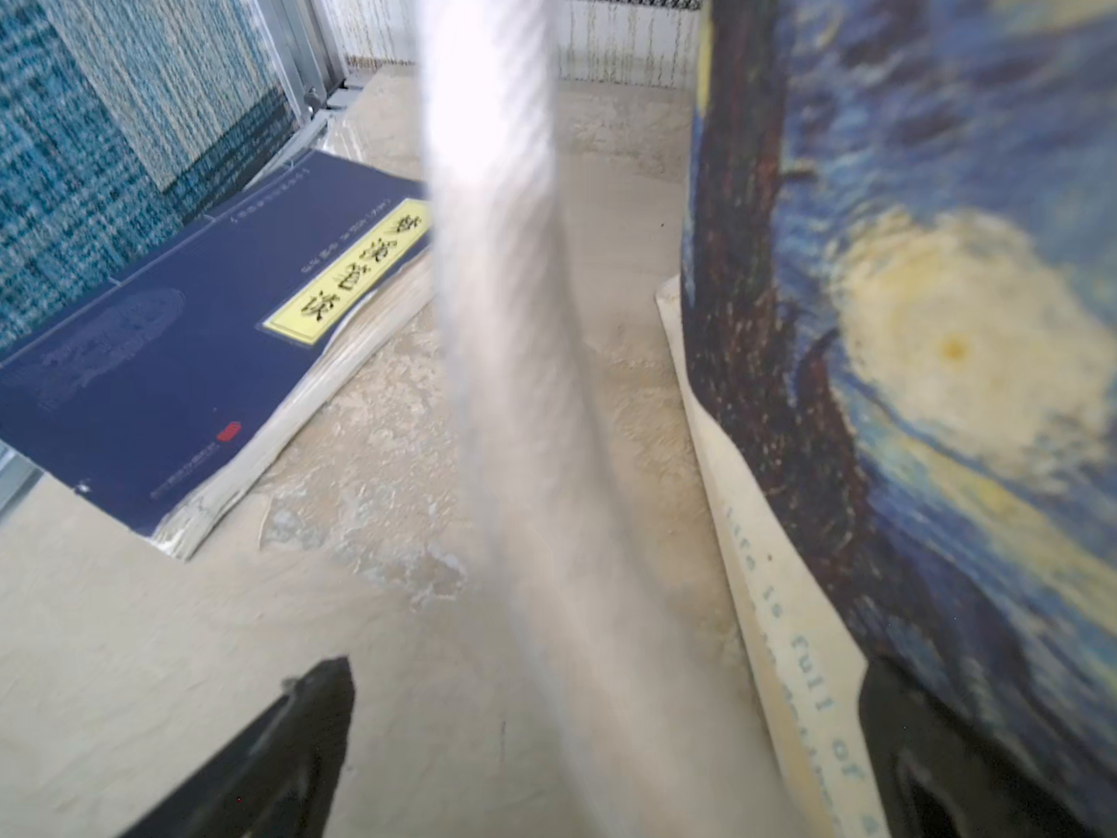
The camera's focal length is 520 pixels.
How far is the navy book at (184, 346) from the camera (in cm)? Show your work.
Physical span ≈ 18.9 cm
Edge pixels: (59, 480), (360, 161)
Span in the image = √((360 − 59)² + (480 − 161)²) = 439 px
Distance = focal length × physical span ÷ span in the image = 520 × 18.9 ÷ 439 = 22.4 cm
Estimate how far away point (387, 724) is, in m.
0.144
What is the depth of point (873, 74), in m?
0.060
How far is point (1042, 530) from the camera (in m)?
0.061
